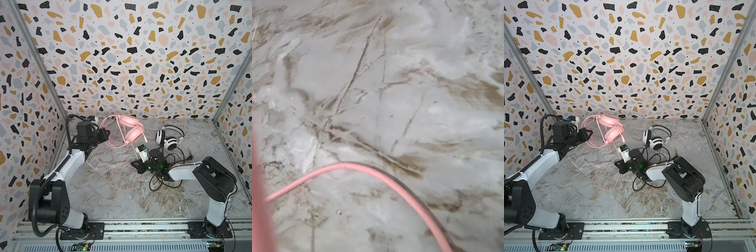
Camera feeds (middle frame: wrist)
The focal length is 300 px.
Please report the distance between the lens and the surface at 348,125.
21.3 centimeters
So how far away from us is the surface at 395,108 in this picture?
20.5 centimeters
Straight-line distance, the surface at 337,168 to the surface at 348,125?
3.2 centimeters
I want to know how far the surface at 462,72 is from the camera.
20.0 centimeters
